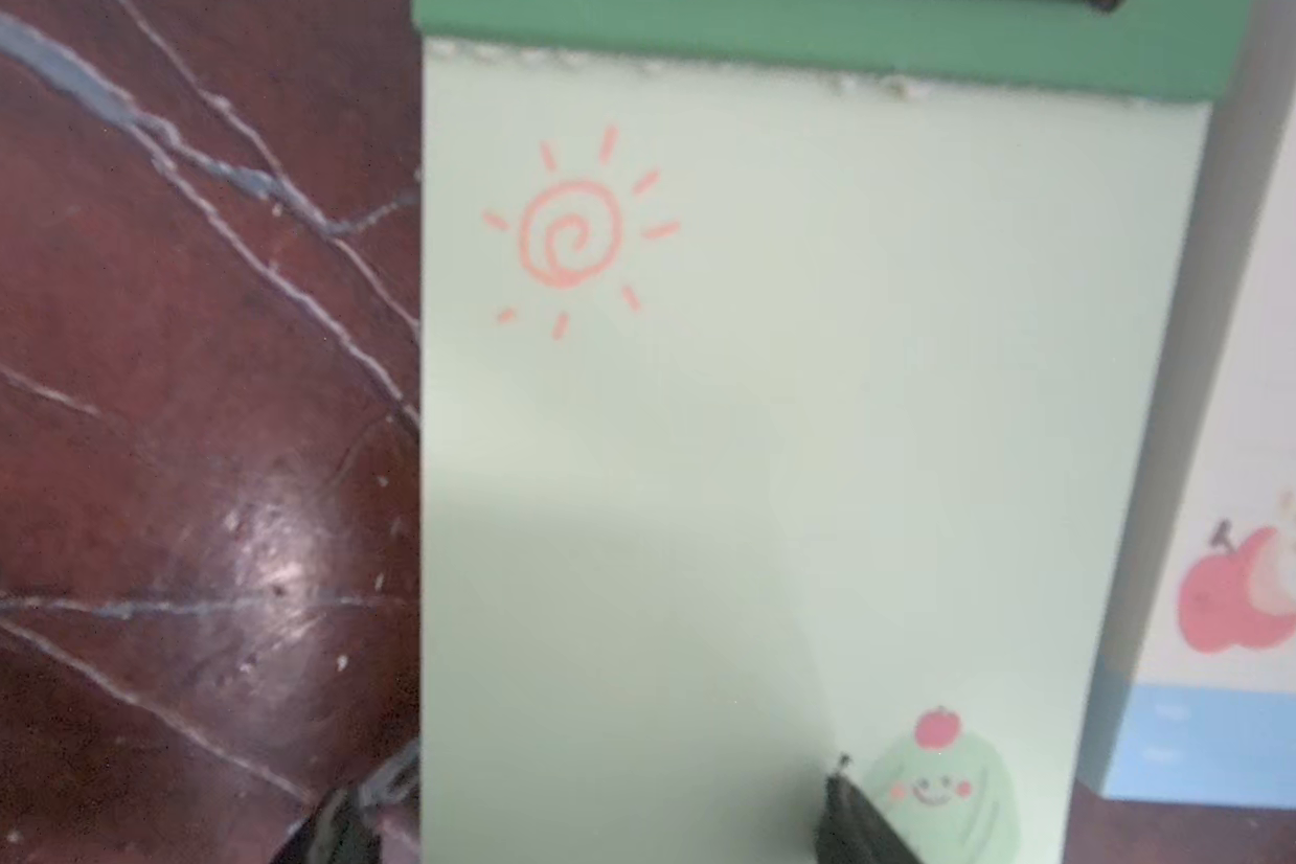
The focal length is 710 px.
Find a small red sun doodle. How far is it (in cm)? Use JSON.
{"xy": [571, 230], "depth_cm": 7.8}
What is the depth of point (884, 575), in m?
0.09
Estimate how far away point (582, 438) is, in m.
0.08
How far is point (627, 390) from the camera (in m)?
0.08
